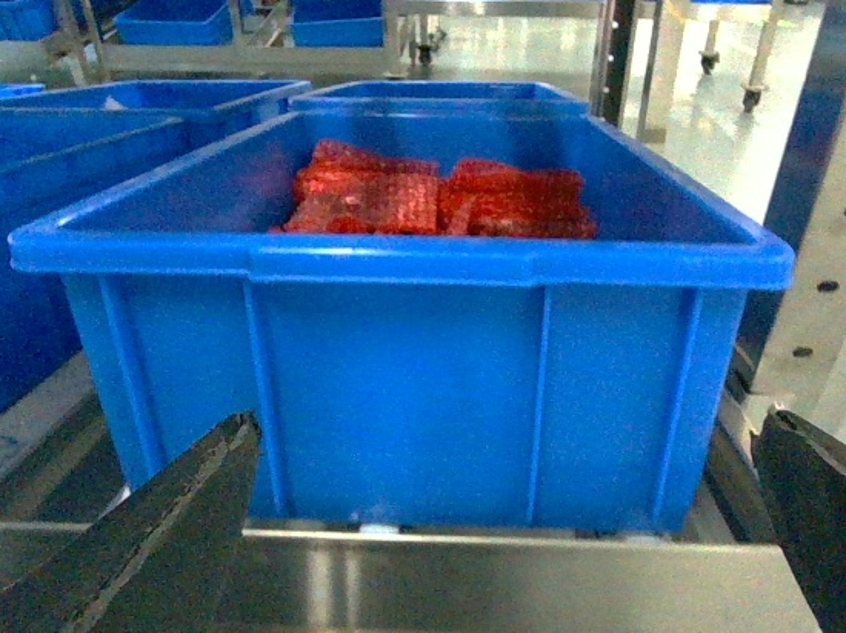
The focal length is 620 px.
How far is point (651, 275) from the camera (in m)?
0.257
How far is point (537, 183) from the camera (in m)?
0.621
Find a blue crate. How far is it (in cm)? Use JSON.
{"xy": [465, 381], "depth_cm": 29.1}
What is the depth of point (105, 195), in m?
0.331
